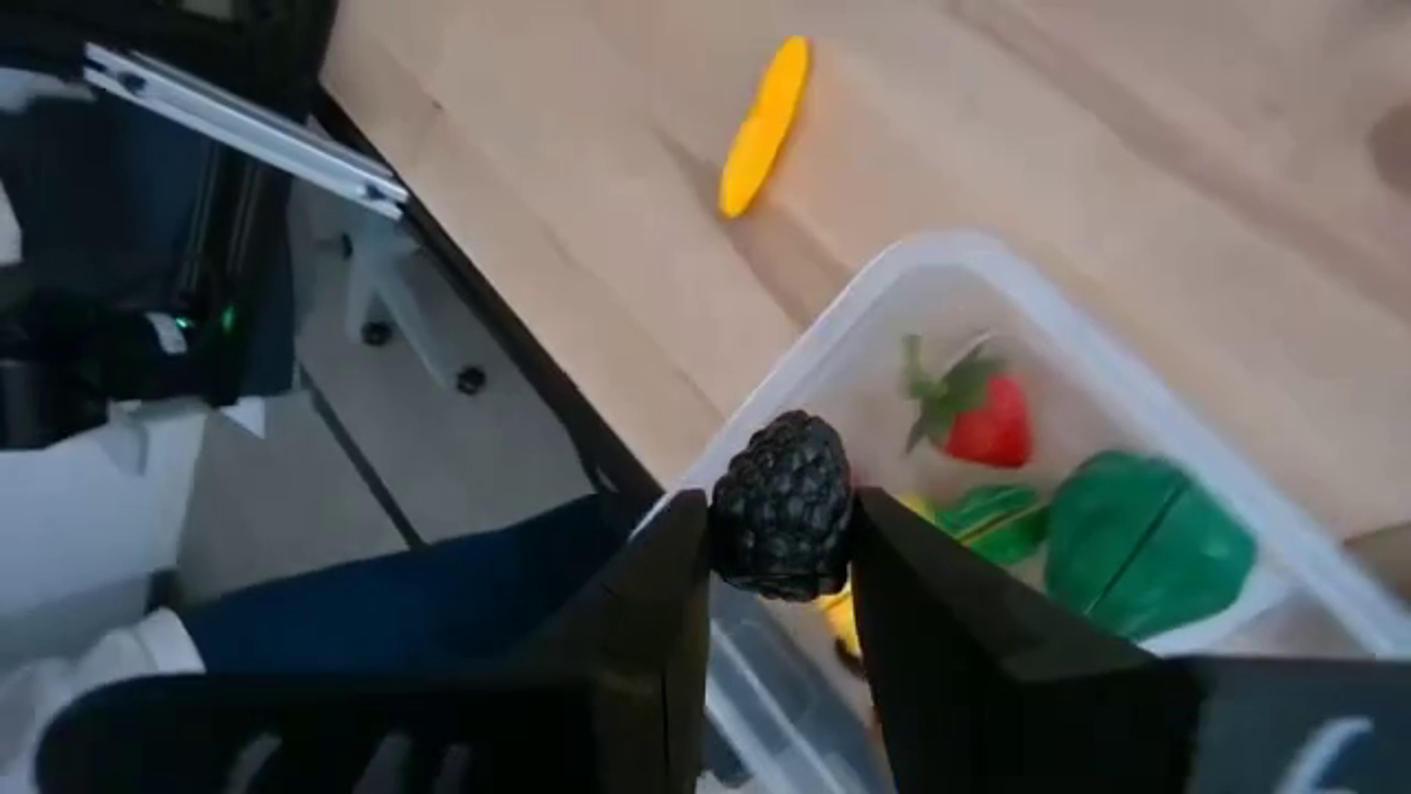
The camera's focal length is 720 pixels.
Would shoving the red berry located at <991, 420> leftward bring it closer to the middle of the picture?
yes
Would a gripper starting at the right edge of the image have more or less risk of hitting the red berry located at <991, 420> than one at the left edge?
more
If the dark berry located at <783, 506> were perfectly sharp in this shot, would any blur on the red berry located at <991, 420> come from it being in front of the focus or behind the focus?
behind the focus
If the red berry located at <991, 420> and the dark berry located at <783, 506> swapped places, would the red berry located at <991, 420> end up closer to the camera than it is now?
yes
